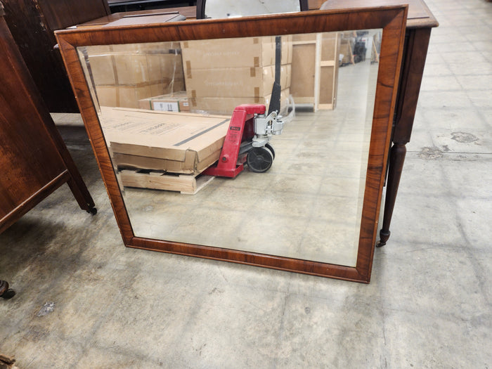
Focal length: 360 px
Operator: in the picture how much farther away the mirror glass at column 197, row 124 is than the walnut veneer frame at column 244, row 30
No need to be exact.
Robot: Something like 0.3 metres.
Operator: in the picture how much farther away the spot at pixel column 476, row 216 is than the spot at pixel column 199, row 108
No need to be exact.
Robot: Something like 0.2 metres.
Operator: Estimate the camera's range to the spot at pixel column 232, row 202. No need to be exact.
Robot: The spot at pixel column 232, row 202 sits about 1.4 metres away.
Operator: How far away does the spot at pixel column 406, row 213 sit from the point where this was shot? No need to be exact.
Robot: Approximately 1.5 metres.
Operator: Estimate the real-world distance between the walnut veneer frame at column 244, row 30 and the mirror glass at column 197, row 124. No need to be exact.
Robot: Around 0.4 metres.
Operator: Measure the spot at pixel column 476, row 216 to the spot at pixel column 232, row 202, straight line. No need to be exact.
Robot: About 1.0 metres apart.
